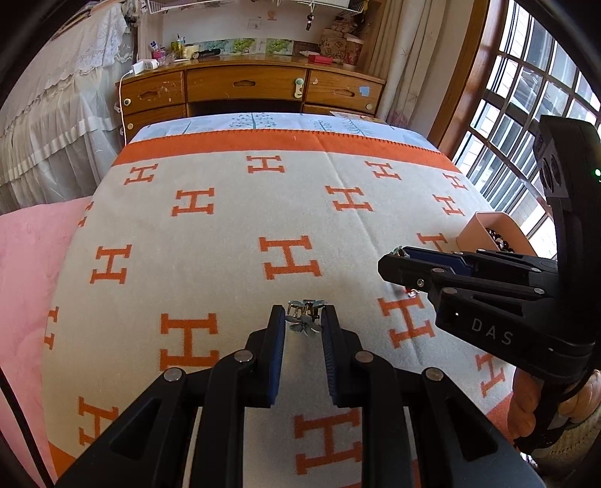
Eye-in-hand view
Report the depth difference of the spot at [272, 161] with respect to the small silver-and-blue flower hair clip seen at [304, 317].
Answer: ~6.7 inches
Report the depth difference of the spot at [188, 158] with respect to the spot at [212, 239].
Answer: ~3.0 inches
Report the depth difference of the spot at [316, 374] with respect to the spot at [486, 313].
Answer: ~3.1 inches
Report the depth difference of the spot at [438, 122] with respect to the spot at [492, 273].
Answer: ~22.7 inches
